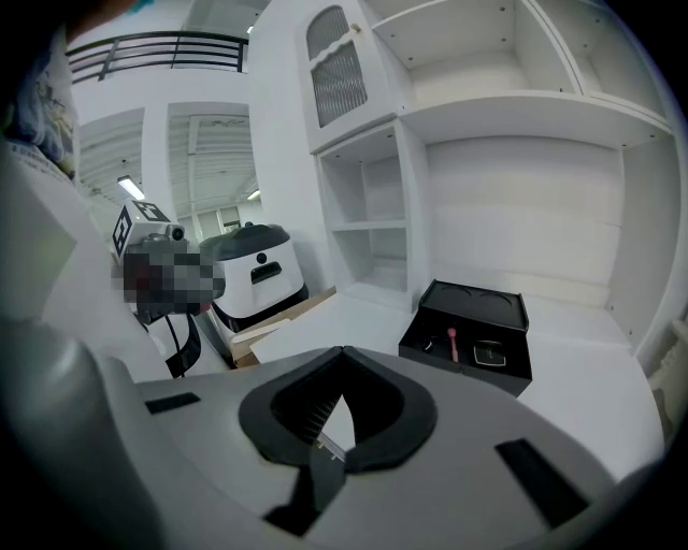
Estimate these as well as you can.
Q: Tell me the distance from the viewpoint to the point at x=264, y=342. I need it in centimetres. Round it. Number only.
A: 41
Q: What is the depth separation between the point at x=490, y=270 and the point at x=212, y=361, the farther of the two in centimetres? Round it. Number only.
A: 21
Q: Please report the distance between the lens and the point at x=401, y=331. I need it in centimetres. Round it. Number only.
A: 38
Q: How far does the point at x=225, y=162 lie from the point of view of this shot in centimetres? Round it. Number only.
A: 251
